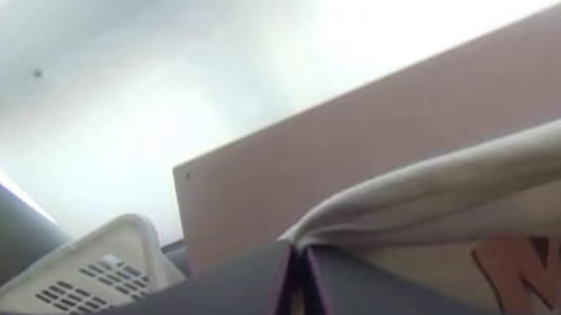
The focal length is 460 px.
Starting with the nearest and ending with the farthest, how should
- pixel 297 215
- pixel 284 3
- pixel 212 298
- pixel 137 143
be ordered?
pixel 212 298 < pixel 297 215 < pixel 284 3 < pixel 137 143

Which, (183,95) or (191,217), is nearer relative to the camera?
(191,217)

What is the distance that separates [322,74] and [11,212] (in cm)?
72.1

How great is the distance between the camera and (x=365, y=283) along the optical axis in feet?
0.232

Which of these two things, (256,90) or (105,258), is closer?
(105,258)

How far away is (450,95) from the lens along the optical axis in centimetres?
57.8

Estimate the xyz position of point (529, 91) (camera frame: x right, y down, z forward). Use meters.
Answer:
(0.330, -0.084, 0.537)

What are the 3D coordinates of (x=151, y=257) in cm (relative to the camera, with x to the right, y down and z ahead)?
(-16.1, 12.6, 55.0)

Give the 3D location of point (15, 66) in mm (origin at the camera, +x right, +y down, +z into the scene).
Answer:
(-426, -140, 634)

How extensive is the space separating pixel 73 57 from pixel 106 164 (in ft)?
0.843

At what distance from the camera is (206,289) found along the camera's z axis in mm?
68

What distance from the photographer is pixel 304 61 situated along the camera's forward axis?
78.3cm

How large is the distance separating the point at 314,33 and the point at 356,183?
0.308m

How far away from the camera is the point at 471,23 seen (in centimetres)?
77.6

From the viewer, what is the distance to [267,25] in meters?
0.714

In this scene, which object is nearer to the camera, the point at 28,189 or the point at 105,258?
the point at 105,258

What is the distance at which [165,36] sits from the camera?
680mm

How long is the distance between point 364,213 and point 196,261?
1.626 ft

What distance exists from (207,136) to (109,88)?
215mm

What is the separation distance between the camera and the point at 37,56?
0.634 meters

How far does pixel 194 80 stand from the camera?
0.755 m

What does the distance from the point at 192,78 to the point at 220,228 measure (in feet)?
0.950

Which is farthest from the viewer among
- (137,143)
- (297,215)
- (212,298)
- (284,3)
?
(137,143)
